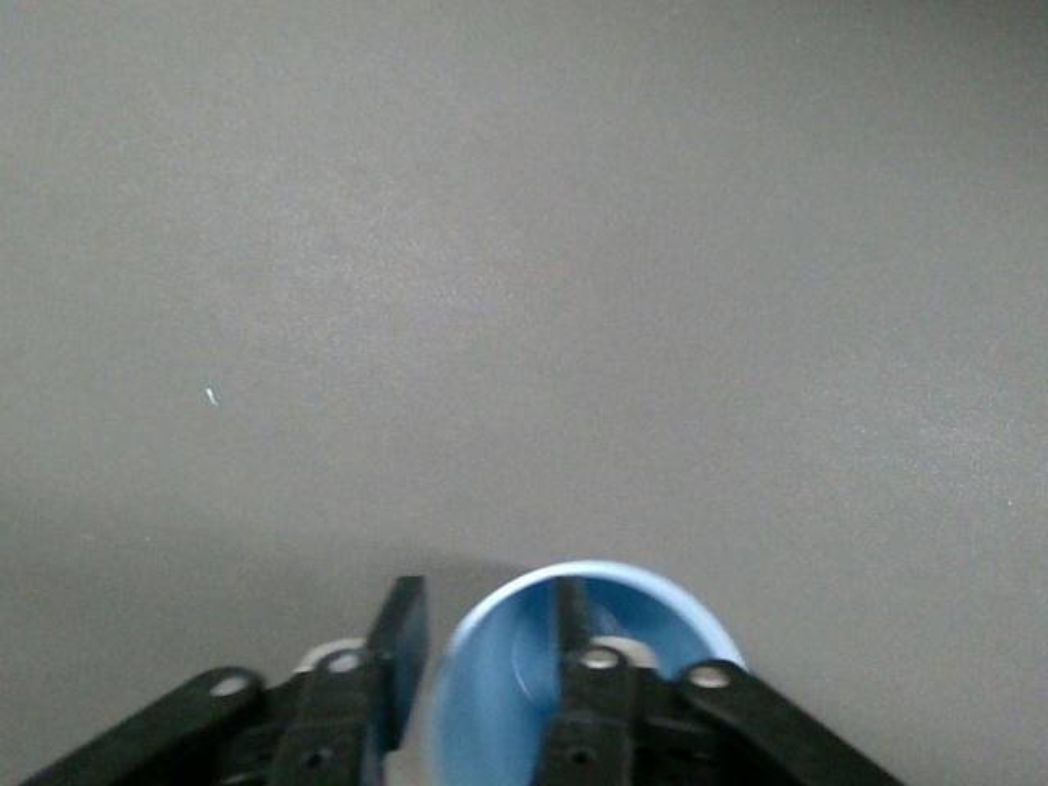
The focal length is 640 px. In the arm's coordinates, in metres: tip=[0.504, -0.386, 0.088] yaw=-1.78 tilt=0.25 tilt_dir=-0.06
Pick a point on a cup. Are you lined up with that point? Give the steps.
Cup: pixel (510, 706)
Going straight down, the gripper lands at: (501, 614)
Error right in the picture ~ 0.003 m
Error up in the picture ~ -0.028 m
Picture right, in the arm's axes = (cos(yaw), sin(yaw)) = (cos(-1.78), sin(-1.78)) = (-0.208, -0.978)
Picture up, in the arm's axes = (-sin(yaw), cos(yaw)) = (0.978, -0.208)
Move = error right * picture right + error up * picture up = 0.003 * (-0.208, -0.978) + (-0.028) * (0.978, -0.208) = (-0.028, 0.003) m
Target = tip + move = (0.504, -0.386) + (-0.028, 0.003) = (0.476, -0.383) m
Distance to move = sqrt((-0.028)**2 + 0.003**2) = 0.028 m
Lined up (within 0.02 m)? 0.028 >= 0.02, so no
